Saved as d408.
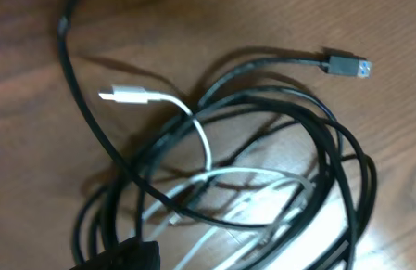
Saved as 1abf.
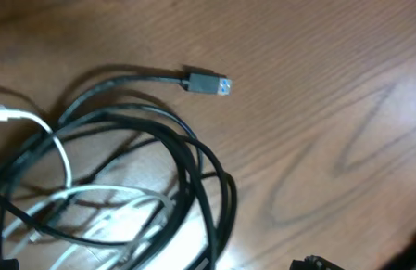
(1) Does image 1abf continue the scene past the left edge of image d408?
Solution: no
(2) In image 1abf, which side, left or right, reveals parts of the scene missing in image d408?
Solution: right
